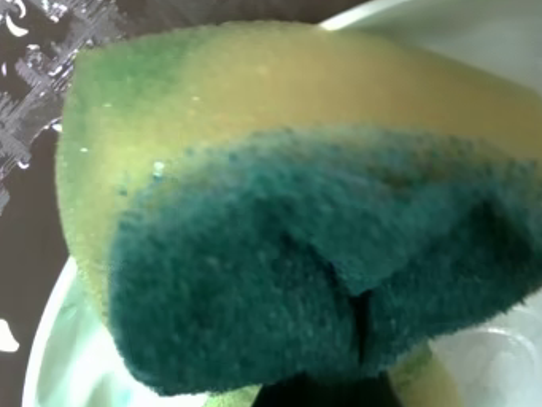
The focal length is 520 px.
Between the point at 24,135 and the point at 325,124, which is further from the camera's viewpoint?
the point at 24,135

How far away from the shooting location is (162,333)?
2.94 inches

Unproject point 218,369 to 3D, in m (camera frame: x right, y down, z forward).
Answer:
(-0.007, 0.024, 0.076)

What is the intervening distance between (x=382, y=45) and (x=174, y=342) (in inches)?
2.22

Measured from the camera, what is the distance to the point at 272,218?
0.073 meters

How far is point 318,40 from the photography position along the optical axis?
0.081m

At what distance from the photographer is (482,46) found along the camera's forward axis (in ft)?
0.285

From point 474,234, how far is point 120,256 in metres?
0.052

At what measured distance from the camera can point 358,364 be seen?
0.260ft

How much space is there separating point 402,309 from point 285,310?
0.71 inches

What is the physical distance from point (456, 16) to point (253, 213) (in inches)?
1.92

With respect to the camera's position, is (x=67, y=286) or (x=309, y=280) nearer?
(x=309, y=280)

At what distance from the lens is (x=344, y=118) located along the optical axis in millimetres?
74

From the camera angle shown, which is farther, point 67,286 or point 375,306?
point 67,286

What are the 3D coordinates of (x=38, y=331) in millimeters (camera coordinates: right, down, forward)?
(-46, 26, 109)

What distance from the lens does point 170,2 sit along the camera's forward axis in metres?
0.087

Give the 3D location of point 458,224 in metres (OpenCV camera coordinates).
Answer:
(0.029, 0.003, 0.076)

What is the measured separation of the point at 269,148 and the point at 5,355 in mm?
77

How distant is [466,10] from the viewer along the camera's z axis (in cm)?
8.3

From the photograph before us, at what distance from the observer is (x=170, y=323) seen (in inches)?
2.93

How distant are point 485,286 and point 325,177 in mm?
32
